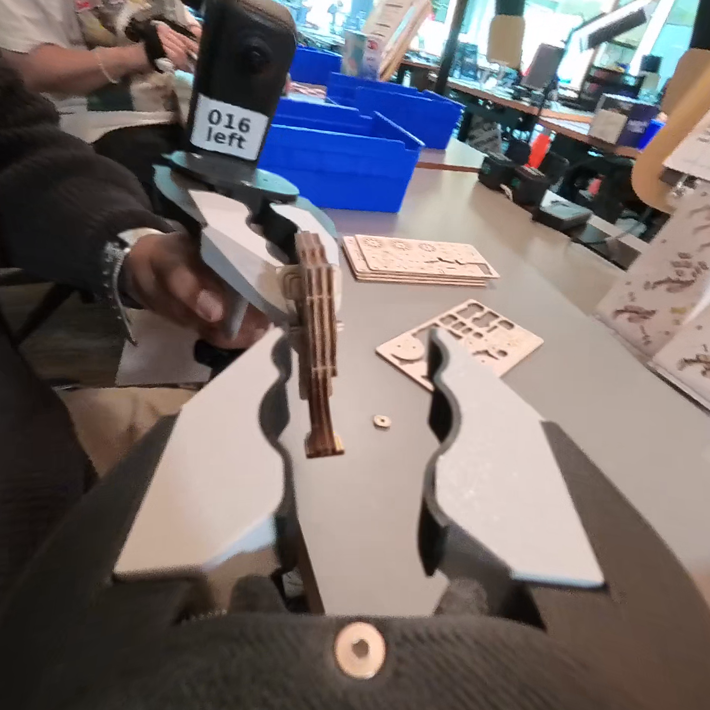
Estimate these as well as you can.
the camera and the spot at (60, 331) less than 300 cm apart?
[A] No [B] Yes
B
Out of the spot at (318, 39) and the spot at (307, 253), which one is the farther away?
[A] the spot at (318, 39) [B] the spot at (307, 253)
A
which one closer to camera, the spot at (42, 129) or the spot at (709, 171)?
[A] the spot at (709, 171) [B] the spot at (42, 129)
B
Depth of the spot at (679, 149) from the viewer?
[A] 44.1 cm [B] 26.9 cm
A
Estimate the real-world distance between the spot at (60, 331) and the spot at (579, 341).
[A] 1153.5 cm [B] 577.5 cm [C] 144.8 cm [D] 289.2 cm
C
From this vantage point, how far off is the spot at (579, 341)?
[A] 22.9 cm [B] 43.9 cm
B
